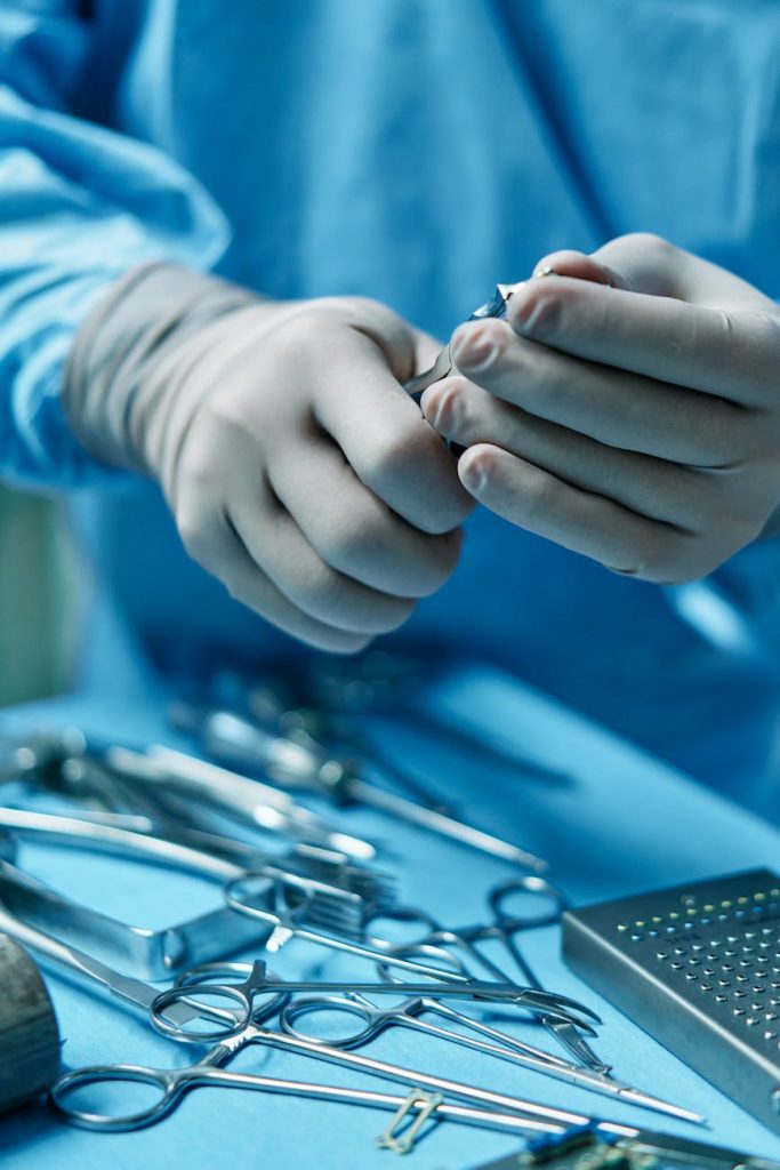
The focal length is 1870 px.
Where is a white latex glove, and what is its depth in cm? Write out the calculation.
Pixel: (275, 445)
Edges: (106, 297), (436, 588)
Apparent size = sqrt((436 - 106)^2 + (588 - 297)^2) = 440 px
Actual size: about 15.0 cm
Distance = focal length * actual size / apparent size = 1870 * 15.0 / 440 = 63.8 cm
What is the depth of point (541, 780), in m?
0.767
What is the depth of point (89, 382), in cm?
72.8
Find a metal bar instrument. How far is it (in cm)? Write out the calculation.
Pixel: (324, 777)
Edges: (174, 714), (545, 868)
Apparent size = sqrt((545 - 174)^2 + (868 - 714)^2) = 402 px
Actual size: about 16.0 cm
Distance = focal length * actual size / apparent size = 1870 * 16.0 / 402 = 74.4 cm
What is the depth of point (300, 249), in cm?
82.0
